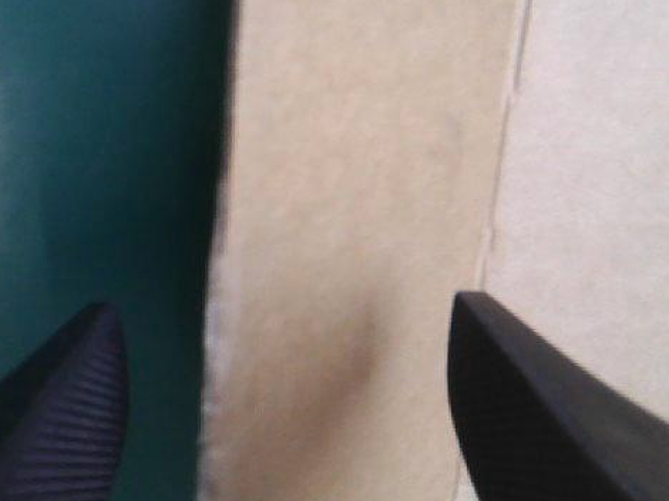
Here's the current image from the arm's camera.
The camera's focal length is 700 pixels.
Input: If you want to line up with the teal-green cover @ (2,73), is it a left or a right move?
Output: left
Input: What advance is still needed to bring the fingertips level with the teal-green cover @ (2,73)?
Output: 0.05 m
